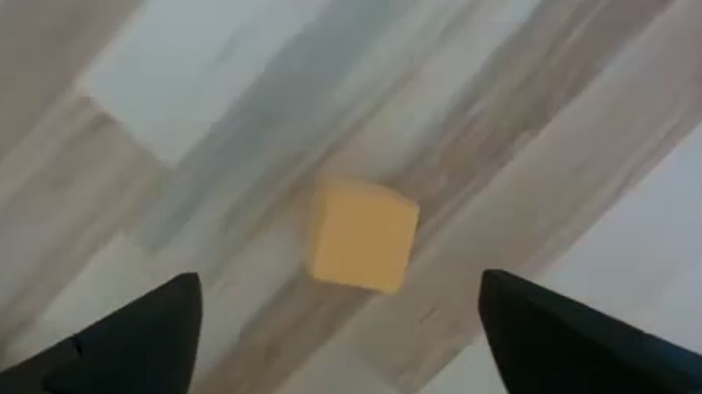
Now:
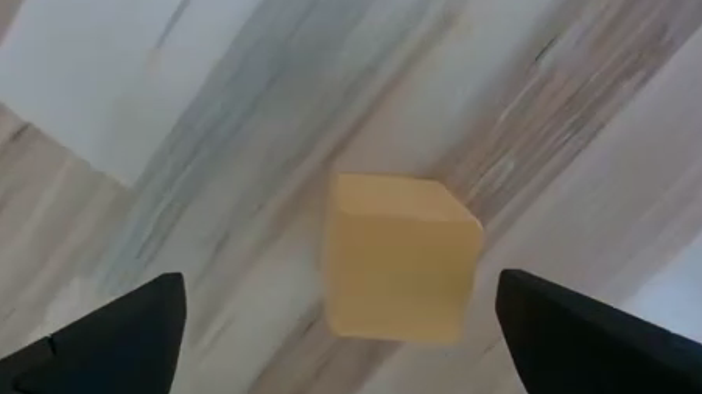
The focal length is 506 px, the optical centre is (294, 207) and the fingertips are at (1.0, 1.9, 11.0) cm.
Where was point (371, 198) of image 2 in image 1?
[346, 188]
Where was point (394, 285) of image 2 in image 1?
[358, 247]
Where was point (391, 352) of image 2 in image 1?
[350, 316]
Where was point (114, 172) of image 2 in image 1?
[161, 156]
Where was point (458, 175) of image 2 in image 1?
[408, 184]
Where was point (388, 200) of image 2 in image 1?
[357, 190]
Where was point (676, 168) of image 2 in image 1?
[556, 197]
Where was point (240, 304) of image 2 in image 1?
[241, 266]
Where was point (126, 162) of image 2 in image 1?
[171, 151]
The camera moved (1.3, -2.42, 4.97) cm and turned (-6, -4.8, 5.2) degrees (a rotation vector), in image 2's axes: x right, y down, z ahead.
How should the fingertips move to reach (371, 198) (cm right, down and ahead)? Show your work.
Same point in image 1: (346, 188)
Lens distortion: small
With the camera's turn undone = (346, 188) rotated by (6, 4.8, -5.2) degrees = (386, 127)
Shift in y = 127 − 198 = -71 px
Pixels from centre = 127 − 207 = -80 px
Depth = (focal length × move down − pixels from centre × move ahead) / shift = (506 × (-2.42) − (-80) × 4.97) / (-71) = (-1224.52 − (-397.6)) / (-71) = -826.92 / (-71) = 11.6 cm
Right of the camera = (x − centre x) × depth / focal length = (371 − 294) × 11.6 / 506 = 1.8 cm
Down from the camera = (y − centre y) × depth / focal length = (198 − 207) × 11.6 / 506 = -0.2 cm
Offset = (right, down, depth) − fingertips = (1.8, -0.2, 11.6) − (1.0, 1.9, 11.0) = (0.8, -2.1, 0.6) cm
Would closing now pinch that exact spot? maybe
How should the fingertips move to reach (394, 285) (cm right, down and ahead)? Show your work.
Same point in image 1: (358, 247)
Lens distortion: small
With the camera's turn undone = (358, 247) rotated by (6, 4.8, -5.2) degrees = (402, 186)
Shift in y = 186 − 285 = -99 px
Pixels from centre = 186 − 207 = -21 px
Depth = (focal length × move down − pixels from centre × move ahead) / shift = (506 × (-2.42) − (-21) × 4.97) / (-99) = (-1224.52 − (-104.37)) / (-99) = -1120.15 / (-99) = 11.3 cm
Right of the camera = (x − centre x) × depth / focal length = (394 − 294) × 11.3 / 506 = 2.2 cm
Down from the camera = (y − centre y) × depth / focal length = (285 − 207) × 11.3 / 506 = 1.7 cm
Offset = (right, down, depth) − fingertips = (2.2, 1.7, 11.3) − (1.0, 1.9, 11.0) = (1.2, -0.2, 0.3) cm
Would closing now pinch that exact spot? yes
